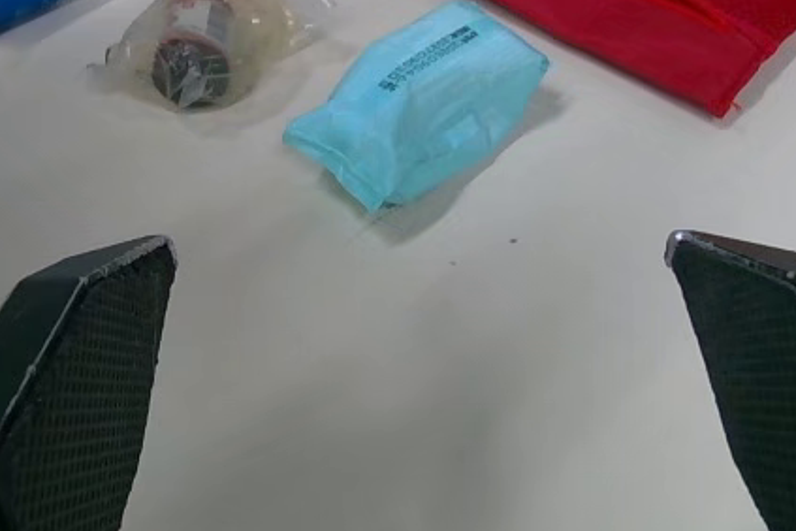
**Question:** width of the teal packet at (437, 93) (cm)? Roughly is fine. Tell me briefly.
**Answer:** roughly 5cm

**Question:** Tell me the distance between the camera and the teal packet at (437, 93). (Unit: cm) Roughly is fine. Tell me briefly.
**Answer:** About 22cm.

